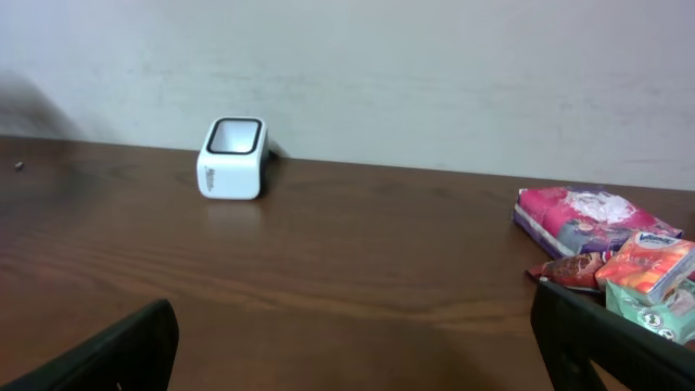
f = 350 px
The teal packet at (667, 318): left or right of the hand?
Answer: right
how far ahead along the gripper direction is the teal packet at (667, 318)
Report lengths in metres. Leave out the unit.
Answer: 0.160
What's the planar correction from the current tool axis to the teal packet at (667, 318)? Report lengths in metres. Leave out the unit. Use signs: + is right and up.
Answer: 0.278, -0.152
